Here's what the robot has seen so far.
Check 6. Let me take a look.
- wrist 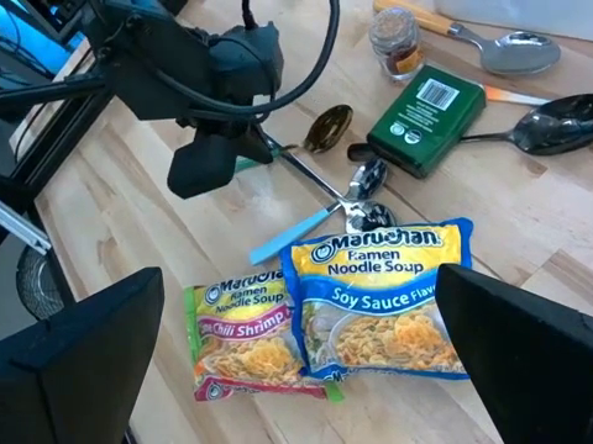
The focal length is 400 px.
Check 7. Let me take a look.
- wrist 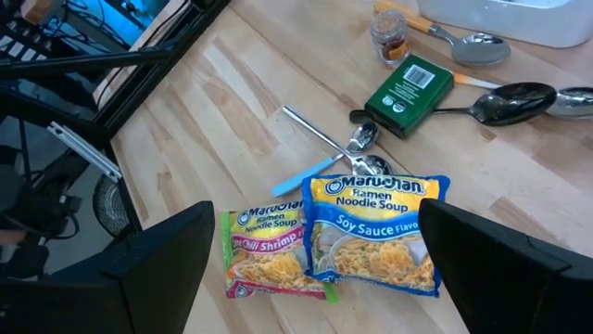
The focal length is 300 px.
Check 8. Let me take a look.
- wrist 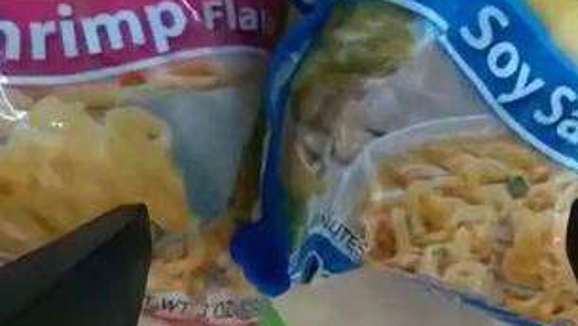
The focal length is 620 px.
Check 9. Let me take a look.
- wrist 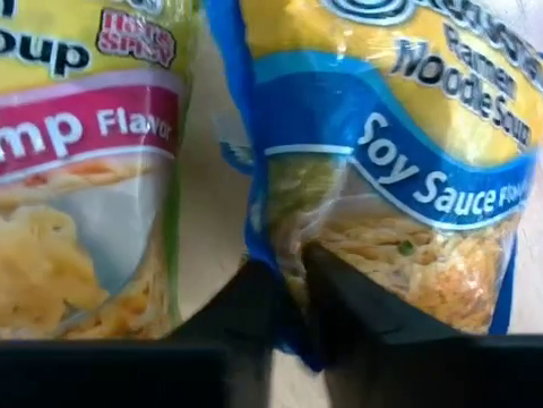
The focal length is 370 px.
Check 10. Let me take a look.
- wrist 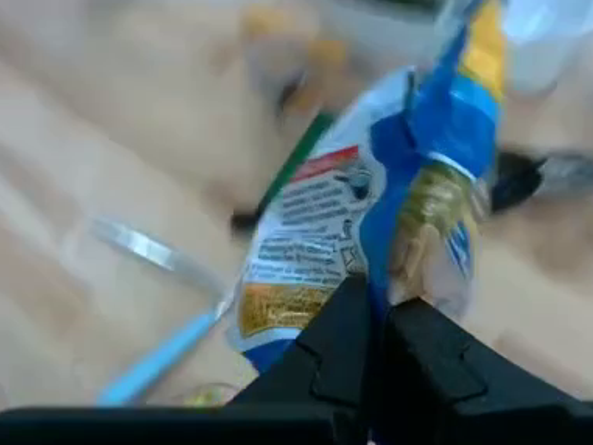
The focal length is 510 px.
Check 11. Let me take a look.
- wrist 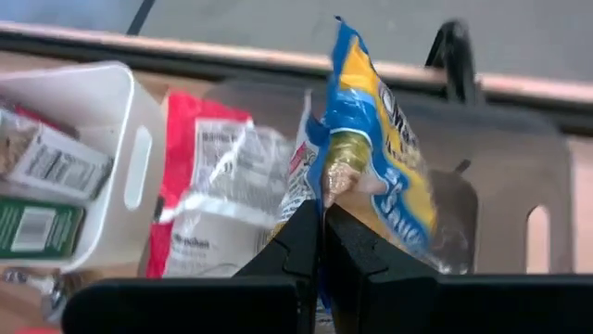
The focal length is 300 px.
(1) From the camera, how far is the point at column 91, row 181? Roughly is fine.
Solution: ~26 cm
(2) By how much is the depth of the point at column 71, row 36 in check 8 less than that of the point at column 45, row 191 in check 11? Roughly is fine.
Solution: 12 cm
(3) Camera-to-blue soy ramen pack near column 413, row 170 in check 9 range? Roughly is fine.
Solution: ~9 cm
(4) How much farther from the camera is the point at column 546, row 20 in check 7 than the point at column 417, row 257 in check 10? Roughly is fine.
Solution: 19 cm
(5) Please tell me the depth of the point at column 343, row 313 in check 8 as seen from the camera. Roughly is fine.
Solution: ~18 cm
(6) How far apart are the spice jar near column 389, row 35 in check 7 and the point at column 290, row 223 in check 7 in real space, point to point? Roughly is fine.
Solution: ~24 cm
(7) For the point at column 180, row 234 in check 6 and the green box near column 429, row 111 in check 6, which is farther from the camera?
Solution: the point at column 180, row 234 in check 6
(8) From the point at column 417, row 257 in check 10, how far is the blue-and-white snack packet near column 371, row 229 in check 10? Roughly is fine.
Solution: ~1 cm
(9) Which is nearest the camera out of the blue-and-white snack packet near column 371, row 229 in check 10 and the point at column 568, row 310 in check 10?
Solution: the blue-and-white snack packet near column 371, row 229 in check 10
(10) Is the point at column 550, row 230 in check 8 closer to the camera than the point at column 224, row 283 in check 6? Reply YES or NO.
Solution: YES
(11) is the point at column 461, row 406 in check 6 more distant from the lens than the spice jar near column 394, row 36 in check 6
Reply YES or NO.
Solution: NO
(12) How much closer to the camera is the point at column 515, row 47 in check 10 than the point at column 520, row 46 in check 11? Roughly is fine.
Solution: 79 cm
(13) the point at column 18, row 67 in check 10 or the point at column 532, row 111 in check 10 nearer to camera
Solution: the point at column 532, row 111 in check 10
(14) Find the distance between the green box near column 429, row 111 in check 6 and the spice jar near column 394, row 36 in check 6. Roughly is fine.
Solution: ~7 cm
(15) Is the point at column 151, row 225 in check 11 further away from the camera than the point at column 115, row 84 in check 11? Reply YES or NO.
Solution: NO
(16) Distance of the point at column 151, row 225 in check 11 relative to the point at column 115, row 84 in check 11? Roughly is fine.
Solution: ~14 cm
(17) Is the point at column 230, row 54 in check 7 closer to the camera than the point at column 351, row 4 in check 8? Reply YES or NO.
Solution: NO
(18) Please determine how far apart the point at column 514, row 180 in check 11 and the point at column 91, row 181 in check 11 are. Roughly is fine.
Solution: ~32 cm
